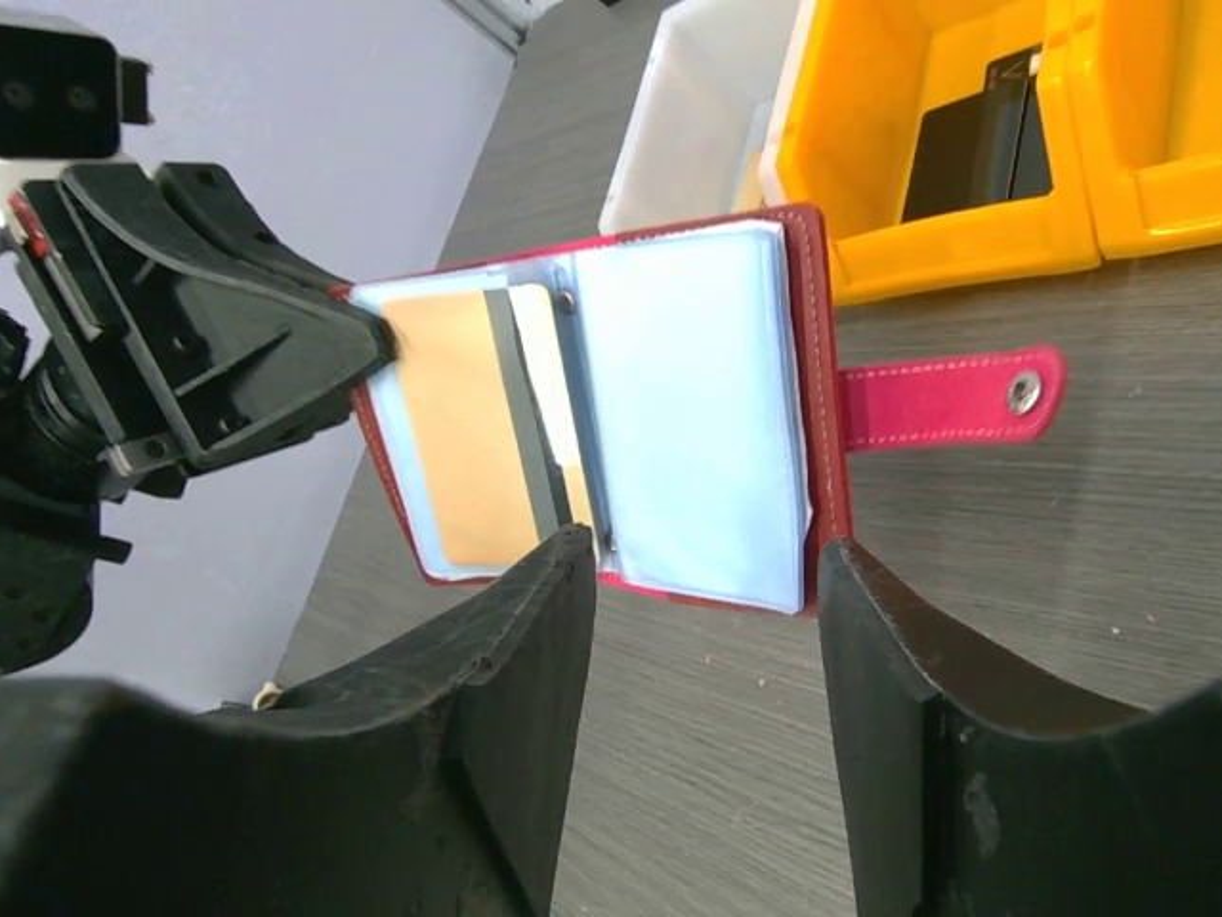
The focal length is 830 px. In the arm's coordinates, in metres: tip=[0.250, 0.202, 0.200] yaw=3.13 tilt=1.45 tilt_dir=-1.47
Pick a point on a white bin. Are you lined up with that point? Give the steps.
White bin: at (701, 113)
Spot straight below the gripper: (1084, 723)
Gap right in the image ~ -0.121 m
Gap up in the image ~ 0.349 m
Image right, in the arm's axes = (cos(yaw), sin(yaw)) = (cos(3.13), sin(3.13)) = (-1.000, 0.012)
Image up, in the arm's axes = (-sin(yaw), cos(yaw)) = (-0.012, -1.000)
Move = gap right * image right + gap up * image up = -0.121 * (-1.000, 0.012) + 0.349 * (-0.012, -1.000) = (0.117, -0.350) m
Target = tip + move = (0.250, 0.202) + (0.117, -0.350) = (0.367, -0.148) m
Length of the move = sqrt(0.117**2 + (-0.350)**2) = 0.369 m
Lined up (within 0.02 m)? 0.369 >= 0.02, so no
